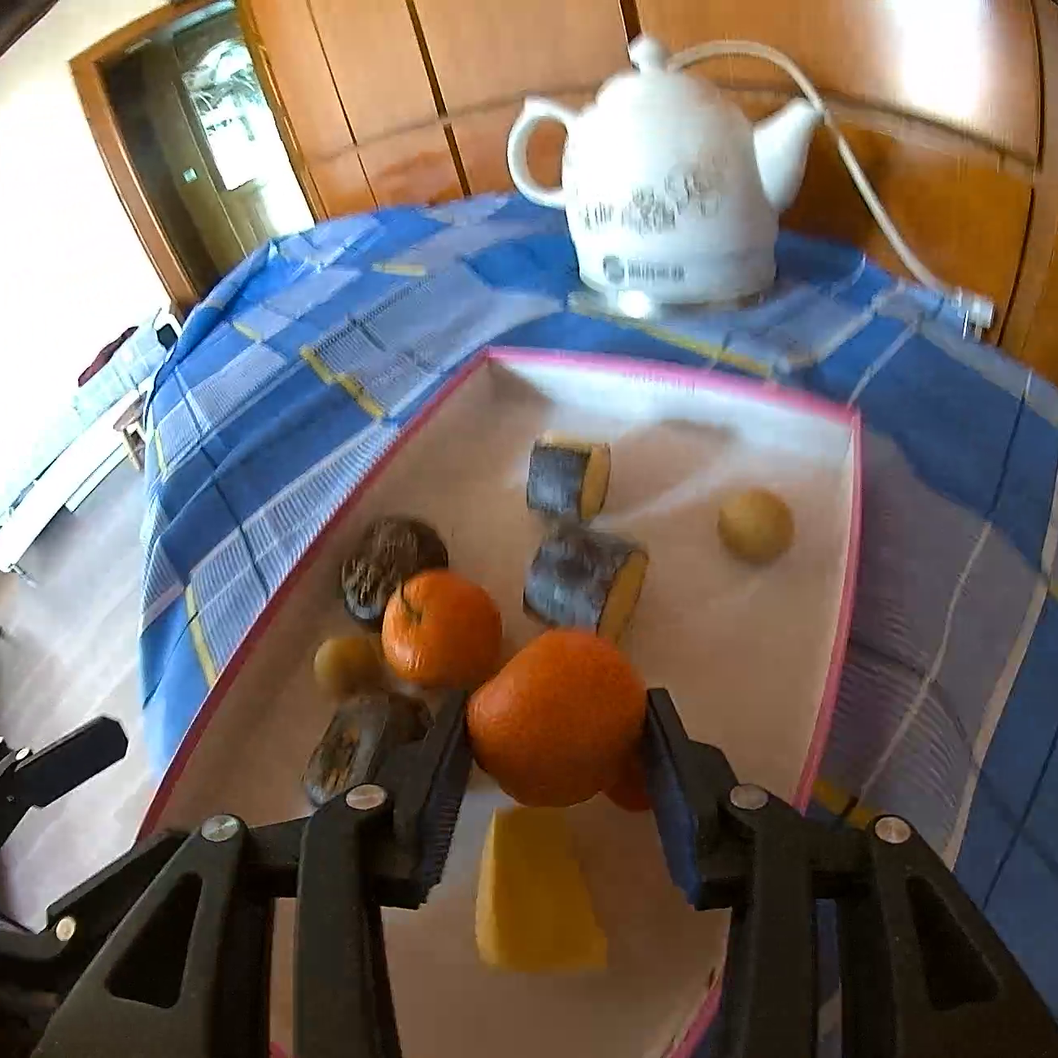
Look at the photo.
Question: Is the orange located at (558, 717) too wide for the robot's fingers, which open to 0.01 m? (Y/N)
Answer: Y

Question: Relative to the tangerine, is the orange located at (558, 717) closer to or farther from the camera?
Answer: closer

